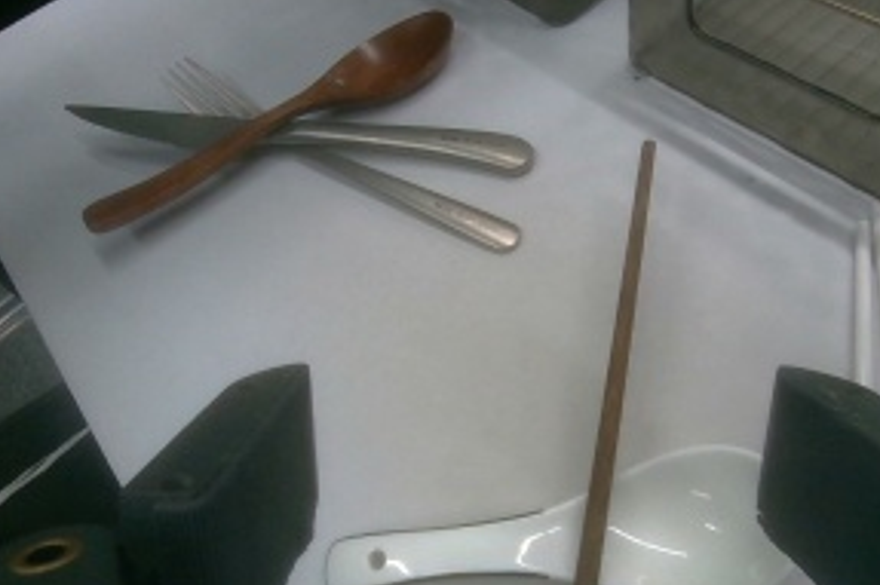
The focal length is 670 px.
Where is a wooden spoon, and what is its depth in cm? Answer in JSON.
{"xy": [394, 59], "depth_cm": 29.7}
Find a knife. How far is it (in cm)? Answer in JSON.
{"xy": [489, 151], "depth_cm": 27.2}
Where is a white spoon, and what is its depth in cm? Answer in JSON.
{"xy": [691, 558], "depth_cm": 17.7}
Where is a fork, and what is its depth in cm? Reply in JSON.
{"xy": [203, 90], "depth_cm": 33.2}
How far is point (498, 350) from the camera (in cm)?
23.2
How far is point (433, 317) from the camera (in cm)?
24.4
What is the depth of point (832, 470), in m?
0.083
